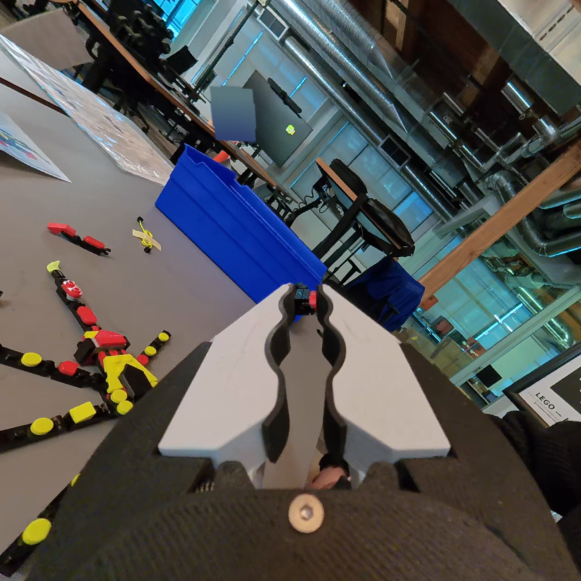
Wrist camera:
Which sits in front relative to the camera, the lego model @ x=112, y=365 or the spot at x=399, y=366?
the spot at x=399, y=366

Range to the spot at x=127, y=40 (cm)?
about 203.5cm

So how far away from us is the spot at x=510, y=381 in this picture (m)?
about 4.099m

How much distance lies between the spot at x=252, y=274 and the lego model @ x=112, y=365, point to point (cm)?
about 29.7cm

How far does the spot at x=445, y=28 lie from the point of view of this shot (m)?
about 3.557m

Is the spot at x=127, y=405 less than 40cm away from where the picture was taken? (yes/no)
yes

